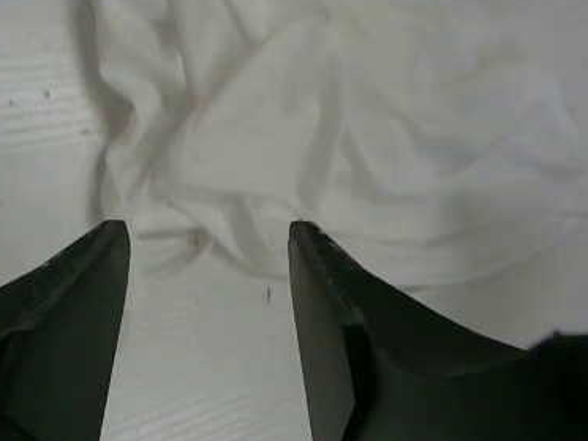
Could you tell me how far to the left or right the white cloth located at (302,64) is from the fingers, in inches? Right 1.6 inches
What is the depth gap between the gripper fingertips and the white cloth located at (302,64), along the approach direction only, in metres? 0.144 metres
